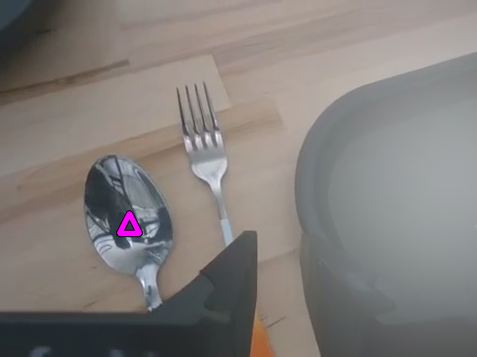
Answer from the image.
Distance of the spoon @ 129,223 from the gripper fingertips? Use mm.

approximately 92 millimetres

